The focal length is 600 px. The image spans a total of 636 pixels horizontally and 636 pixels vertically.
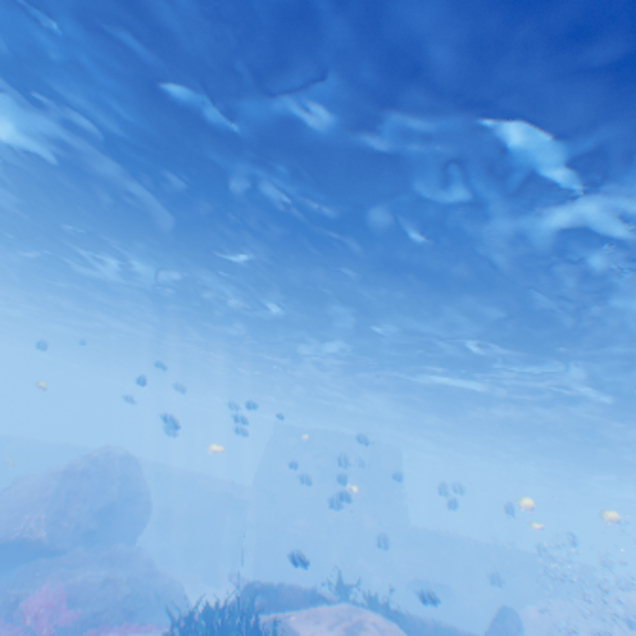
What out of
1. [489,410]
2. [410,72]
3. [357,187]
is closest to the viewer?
[410,72]

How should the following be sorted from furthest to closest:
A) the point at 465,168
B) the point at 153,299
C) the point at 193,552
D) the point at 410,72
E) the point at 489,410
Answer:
the point at 193,552, the point at 489,410, the point at 153,299, the point at 465,168, the point at 410,72

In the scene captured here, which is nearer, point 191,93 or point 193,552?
point 191,93

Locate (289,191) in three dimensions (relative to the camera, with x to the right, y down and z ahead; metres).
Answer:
(-0.74, -3.10, 14.57)

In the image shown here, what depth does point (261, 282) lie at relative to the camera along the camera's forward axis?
21.4m

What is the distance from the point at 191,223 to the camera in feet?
58.1

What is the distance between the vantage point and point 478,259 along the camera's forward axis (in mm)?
16019

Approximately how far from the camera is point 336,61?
995 centimetres

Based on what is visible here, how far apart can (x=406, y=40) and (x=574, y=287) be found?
375 inches

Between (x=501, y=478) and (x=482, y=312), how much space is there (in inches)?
1787

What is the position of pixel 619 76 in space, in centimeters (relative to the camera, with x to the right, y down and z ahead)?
(434, -355, 923)

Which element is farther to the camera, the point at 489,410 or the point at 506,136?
the point at 489,410

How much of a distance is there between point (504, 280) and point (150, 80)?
10560 mm

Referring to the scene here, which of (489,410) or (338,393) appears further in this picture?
(338,393)

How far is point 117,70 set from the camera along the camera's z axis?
11.3 metres

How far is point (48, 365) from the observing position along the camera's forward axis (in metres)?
63.5

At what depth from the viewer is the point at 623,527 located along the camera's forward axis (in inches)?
3050

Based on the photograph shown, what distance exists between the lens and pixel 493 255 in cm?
1563

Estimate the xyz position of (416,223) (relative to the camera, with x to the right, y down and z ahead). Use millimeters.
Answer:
(2291, -2314, 14837)

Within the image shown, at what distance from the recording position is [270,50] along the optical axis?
32.7 feet

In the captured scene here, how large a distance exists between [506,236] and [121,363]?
132 ft

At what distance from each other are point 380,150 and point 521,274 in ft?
20.3

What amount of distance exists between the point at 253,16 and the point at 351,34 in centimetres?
157
